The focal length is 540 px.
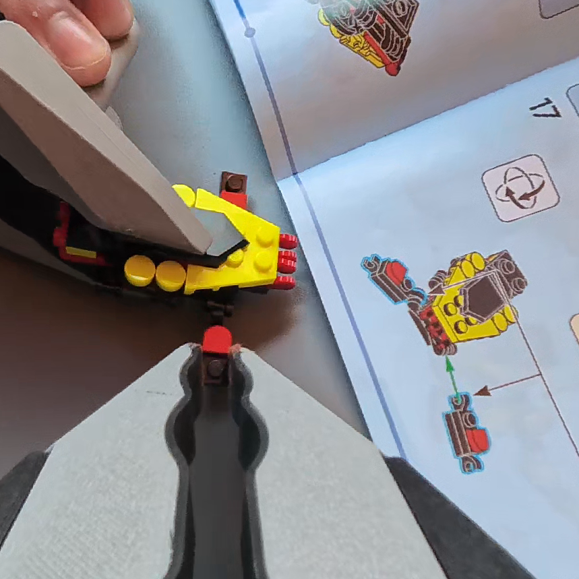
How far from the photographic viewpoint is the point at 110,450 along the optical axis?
0.089 meters

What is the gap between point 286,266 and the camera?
156mm

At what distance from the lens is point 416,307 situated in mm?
158

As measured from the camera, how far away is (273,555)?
70 mm

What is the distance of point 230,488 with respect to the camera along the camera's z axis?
14.4 cm

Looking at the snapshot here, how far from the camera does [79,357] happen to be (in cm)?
16.7

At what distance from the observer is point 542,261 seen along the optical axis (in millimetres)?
160

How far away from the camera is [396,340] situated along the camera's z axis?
6.09 inches

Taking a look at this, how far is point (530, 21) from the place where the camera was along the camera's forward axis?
180 millimetres
